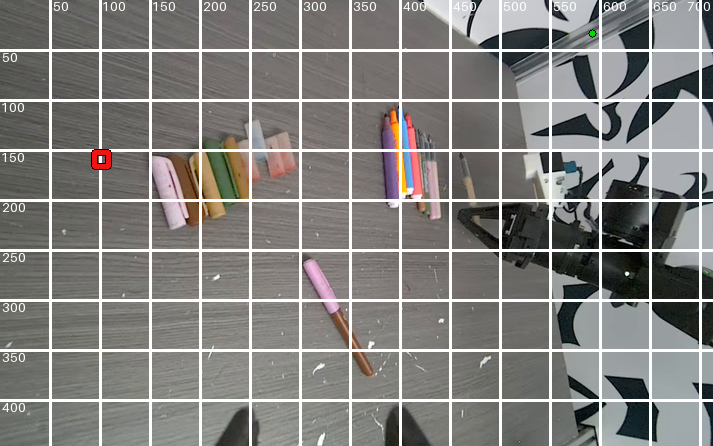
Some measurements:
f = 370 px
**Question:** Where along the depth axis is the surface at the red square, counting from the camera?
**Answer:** About 26.6 cm

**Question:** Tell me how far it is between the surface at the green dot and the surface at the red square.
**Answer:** About 93.8 cm

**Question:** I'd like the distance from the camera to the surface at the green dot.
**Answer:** About 82.1 cm

